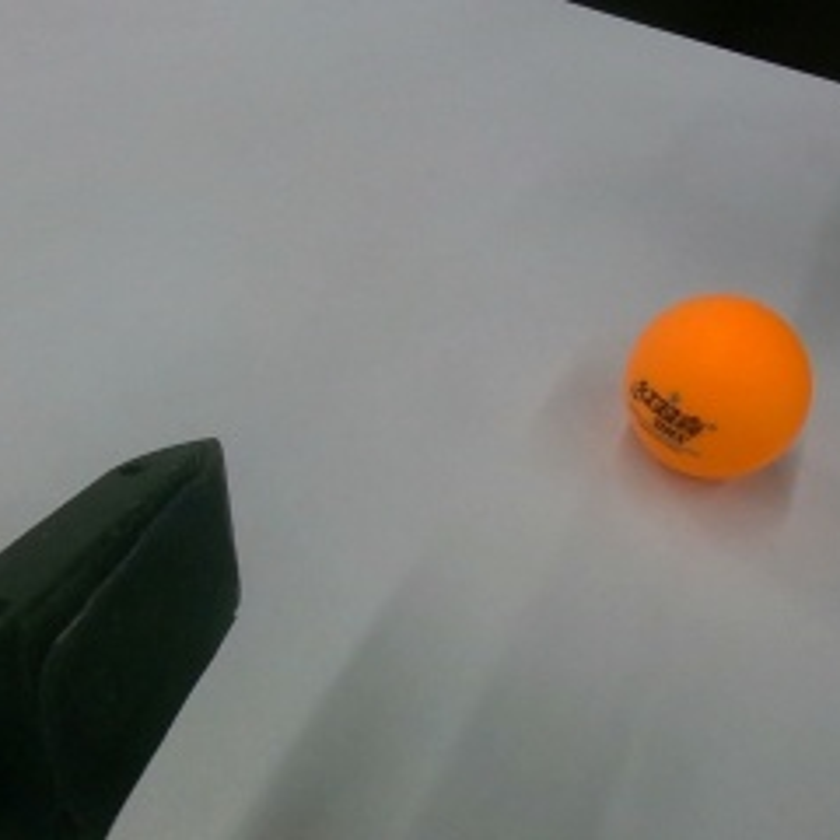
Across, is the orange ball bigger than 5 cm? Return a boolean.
false

